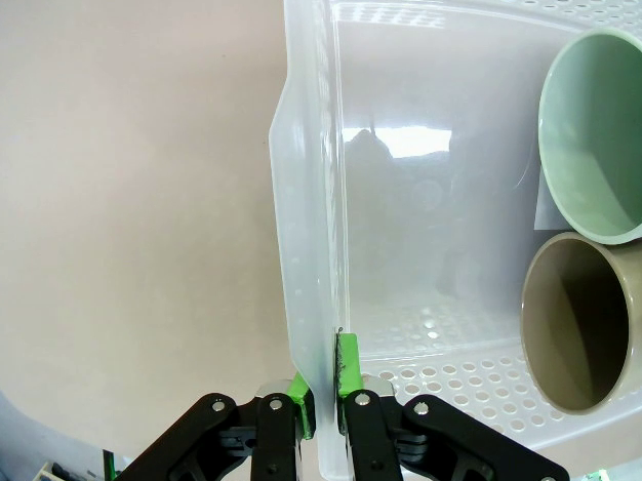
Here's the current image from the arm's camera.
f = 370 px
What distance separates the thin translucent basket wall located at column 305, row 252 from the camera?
10.1 cm, roughly.
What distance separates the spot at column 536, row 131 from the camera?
19.3 cm, roughly.
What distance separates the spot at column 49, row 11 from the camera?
17.4 cm, roughly.
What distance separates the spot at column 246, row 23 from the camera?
17.3 cm, roughly.
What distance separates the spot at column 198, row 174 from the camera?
20.5 cm, roughly.
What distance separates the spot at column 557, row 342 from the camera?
18.3 cm, roughly.
